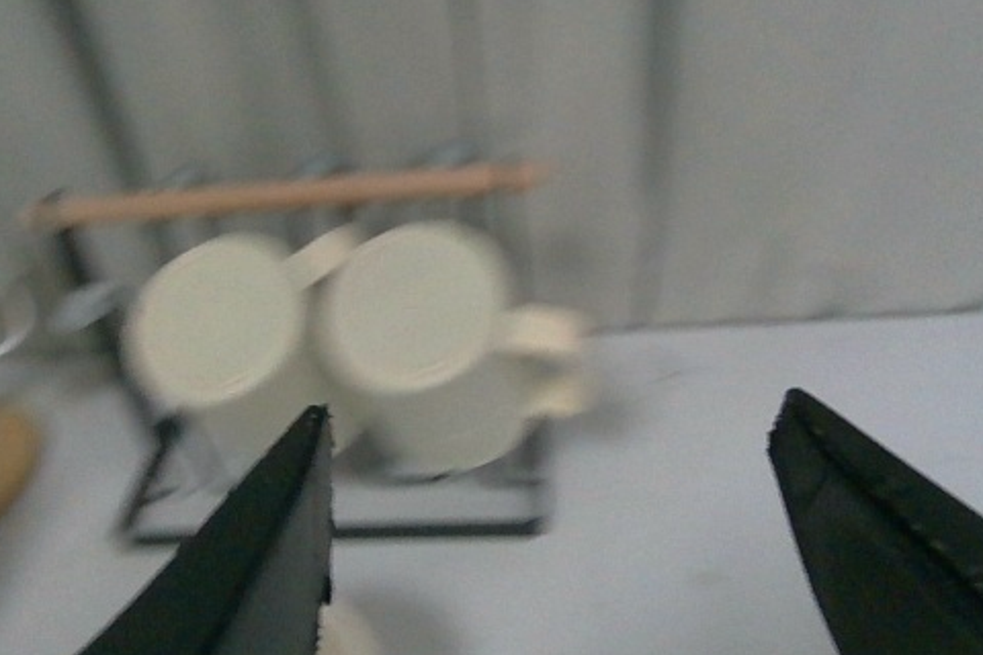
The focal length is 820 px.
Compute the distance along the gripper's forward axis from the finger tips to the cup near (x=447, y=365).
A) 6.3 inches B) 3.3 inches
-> A) 6.3 inches
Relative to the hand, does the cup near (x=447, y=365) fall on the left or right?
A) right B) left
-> B) left
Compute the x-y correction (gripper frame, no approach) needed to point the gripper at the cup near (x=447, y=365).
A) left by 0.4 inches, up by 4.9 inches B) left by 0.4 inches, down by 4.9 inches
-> B) left by 0.4 inches, down by 4.9 inches
